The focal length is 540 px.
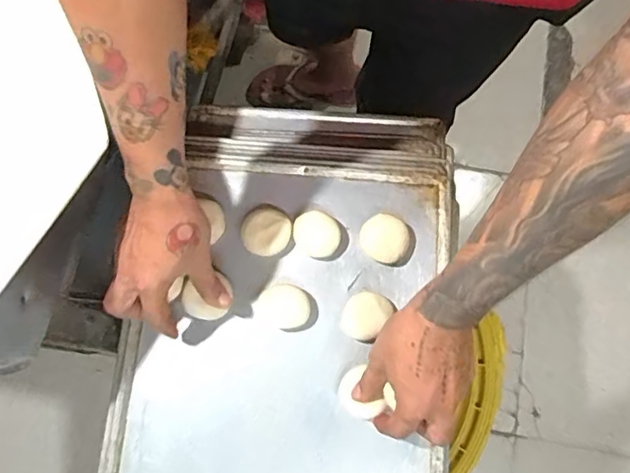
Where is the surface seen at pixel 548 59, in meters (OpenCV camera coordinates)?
(0.578, -0.439, 1.327)

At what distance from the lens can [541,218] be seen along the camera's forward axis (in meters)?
0.357

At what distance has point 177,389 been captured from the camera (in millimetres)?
538

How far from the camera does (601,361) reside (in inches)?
46.23

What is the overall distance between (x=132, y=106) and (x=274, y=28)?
0.534 metres

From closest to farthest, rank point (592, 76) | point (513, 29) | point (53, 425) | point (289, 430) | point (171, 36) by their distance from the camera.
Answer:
point (592, 76), point (171, 36), point (289, 430), point (513, 29), point (53, 425)

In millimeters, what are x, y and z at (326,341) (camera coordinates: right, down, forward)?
(12, 108, 554)

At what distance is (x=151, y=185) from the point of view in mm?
434

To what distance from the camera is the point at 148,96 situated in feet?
1.296

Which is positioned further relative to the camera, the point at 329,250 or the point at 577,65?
the point at 577,65

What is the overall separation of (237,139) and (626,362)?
39.73 inches

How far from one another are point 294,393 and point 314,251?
14.6 centimetres

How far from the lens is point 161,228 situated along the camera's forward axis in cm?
45.3

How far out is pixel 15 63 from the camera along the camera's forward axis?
0.641m

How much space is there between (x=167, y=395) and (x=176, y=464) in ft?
0.213

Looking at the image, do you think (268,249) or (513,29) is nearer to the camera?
(268,249)

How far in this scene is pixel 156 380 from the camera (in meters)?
0.539

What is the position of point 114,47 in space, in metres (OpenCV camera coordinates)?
(-0.137, -0.129, 0.367)

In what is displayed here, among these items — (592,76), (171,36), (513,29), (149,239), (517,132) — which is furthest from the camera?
(517,132)

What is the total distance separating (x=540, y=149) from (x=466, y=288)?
0.112m

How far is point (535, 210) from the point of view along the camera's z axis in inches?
14.07

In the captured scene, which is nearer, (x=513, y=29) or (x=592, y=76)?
(x=592, y=76)

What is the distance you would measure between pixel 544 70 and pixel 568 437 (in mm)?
851
